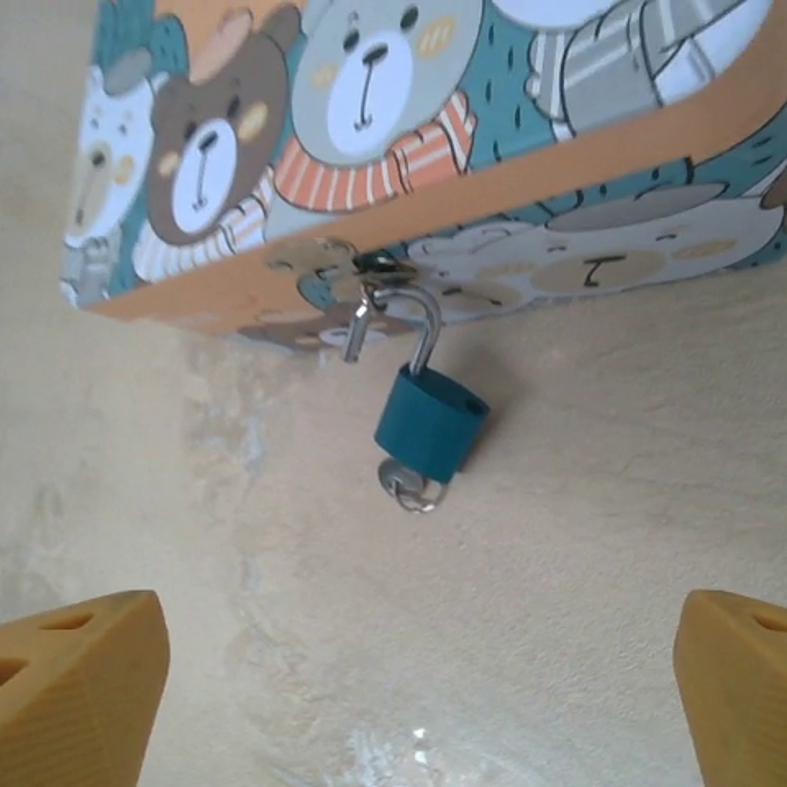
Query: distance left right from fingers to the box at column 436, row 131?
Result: right 2 mm
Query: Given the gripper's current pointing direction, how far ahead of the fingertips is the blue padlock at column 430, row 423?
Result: 71 mm
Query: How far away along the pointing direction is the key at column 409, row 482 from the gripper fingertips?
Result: 83 mm
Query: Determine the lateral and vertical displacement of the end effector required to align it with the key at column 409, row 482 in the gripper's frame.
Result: left 4 mm and down 34 mm
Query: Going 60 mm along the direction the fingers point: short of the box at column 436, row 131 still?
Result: no
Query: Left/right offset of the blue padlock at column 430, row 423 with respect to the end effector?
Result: right 2 mm
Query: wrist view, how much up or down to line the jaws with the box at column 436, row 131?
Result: up 63 mm
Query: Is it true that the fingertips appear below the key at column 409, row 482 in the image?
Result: yes
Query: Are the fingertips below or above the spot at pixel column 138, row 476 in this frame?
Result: below
